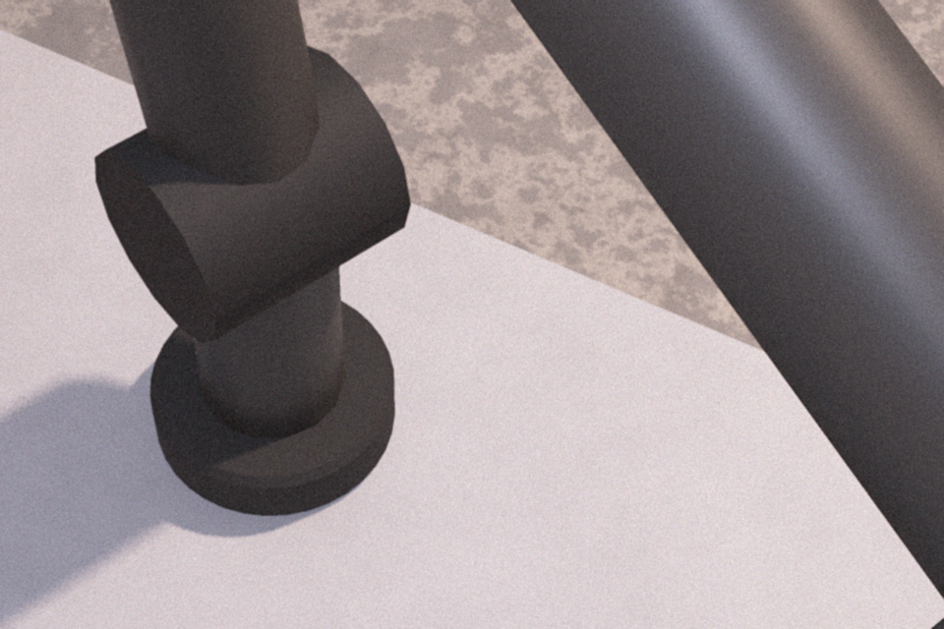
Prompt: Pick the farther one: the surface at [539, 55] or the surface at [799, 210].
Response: The surface at [539, 55] is deeper.

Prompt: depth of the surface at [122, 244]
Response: The depth is 78.0 centimeters.

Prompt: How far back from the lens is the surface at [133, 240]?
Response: 76.2 centimeters or so.

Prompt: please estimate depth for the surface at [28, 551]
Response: 85.6 centimeters from the camera.

